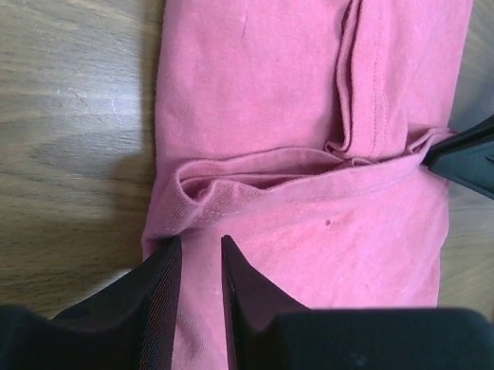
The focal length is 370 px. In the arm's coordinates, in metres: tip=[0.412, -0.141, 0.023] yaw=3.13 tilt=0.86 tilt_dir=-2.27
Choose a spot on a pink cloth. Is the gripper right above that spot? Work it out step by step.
Pink cloth: at (307, 78)
Going straight down, the gripper lands at: (192, 234)
Offset right in the image ≈ 0.067 m
Offset up in the image ≈ 0.064 m
Image right, in the arm's axes = (cos(yaw), sin(yaw)) = (cos(3.13), sin(3.13)) = (-1.000, 0.012)
Image up, in the arm's axes = (-sin(yaw), cos(yaw)) = (-0.012, -1.000)
Move = offset right · image right + offset up · image up = 0.067 · (-1.000, 0.012) + 0.064 · (-0.012, -1.000) = (-0.068, -0.063) m
Target = tip + move = (0.412, -0.141) + (-0.068, -0.063) = (0.344, -0.204) m
Distance to move = √((-0.068)² + (-0.063)²) = 0.093 m
Lined up (within 0.02 m)? 0.093 ≥ 0.02, so no
